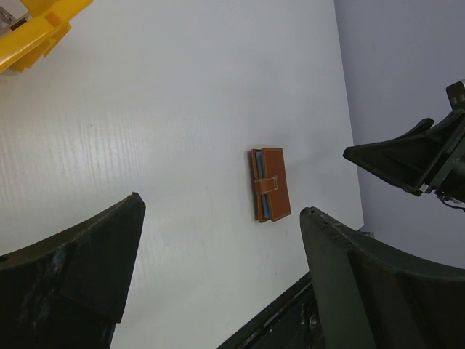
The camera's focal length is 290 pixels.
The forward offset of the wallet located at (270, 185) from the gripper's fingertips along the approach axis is 16.6 cm.
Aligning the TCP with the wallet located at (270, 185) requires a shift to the right.
